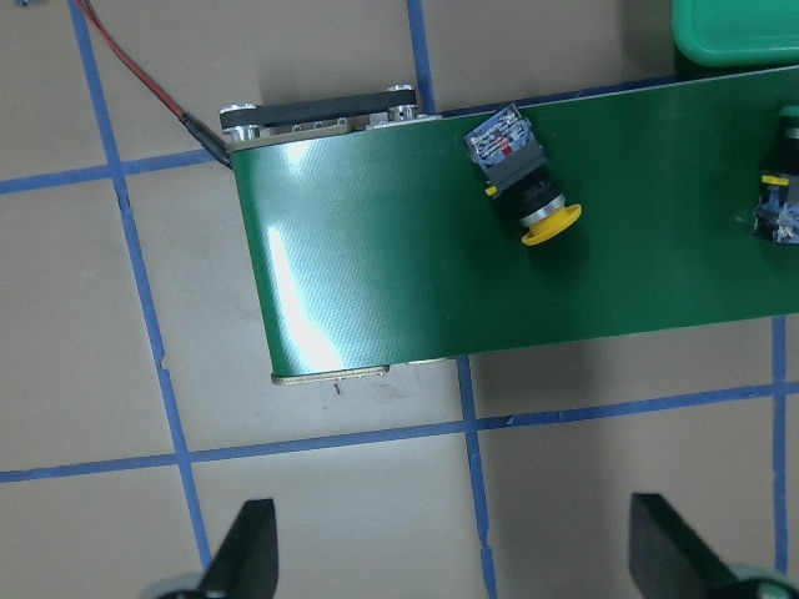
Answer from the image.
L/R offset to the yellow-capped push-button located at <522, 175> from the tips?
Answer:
5.4 centimeters right
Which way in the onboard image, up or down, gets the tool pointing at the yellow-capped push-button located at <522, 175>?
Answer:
up
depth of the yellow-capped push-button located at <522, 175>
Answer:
about 33.1 centimeters
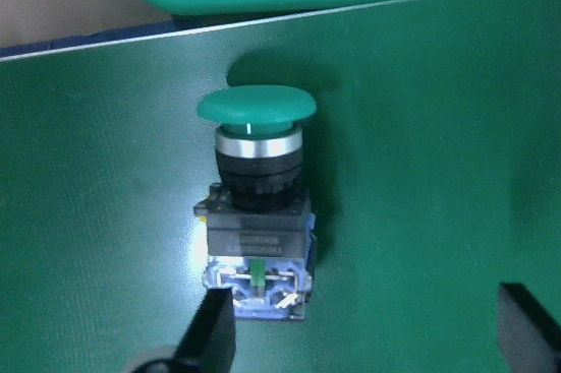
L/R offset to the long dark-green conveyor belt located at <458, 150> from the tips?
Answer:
3.6 centimeters right
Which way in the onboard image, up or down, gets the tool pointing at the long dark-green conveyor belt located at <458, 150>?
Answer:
up
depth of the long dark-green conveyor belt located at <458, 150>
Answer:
about 17.4 centimeters
